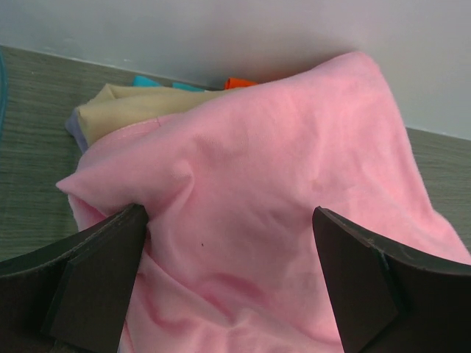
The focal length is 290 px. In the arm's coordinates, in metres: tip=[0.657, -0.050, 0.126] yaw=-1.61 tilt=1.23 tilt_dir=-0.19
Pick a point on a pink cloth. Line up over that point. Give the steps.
Pink cloth: pixel (229, 176)
Going straight down, the gripper lands at: (229, 213)
Offset right in the image ≈ -0.002 m
Offset up in the image ≈ 0.018 m
Image right, in the arm's axes = (cos(yaw), sin(yaw)) = (cos(-1.61), sin(-1.61)) = (-0.039, -0.999)
Image up, in the arm's axes = (-sin(yaw), cos(yaw)) = (0.999, -0.039)
Move = offset right * image right + offset up * image up = -0.002 * (-0.039, -0.999) + 0.018 * (0.999, -0.039) = (0.018, 0.001) m
Target = tip + move = (0.657, -0.050) + (0.018, 0.001) = (0.675, -0.049) m
Length of the move = sqrt(0.018^2 + 0.001^2) = 0.018 m
Lined up before the move (within 0.02 m)? 0.018 < 0.02, so yes
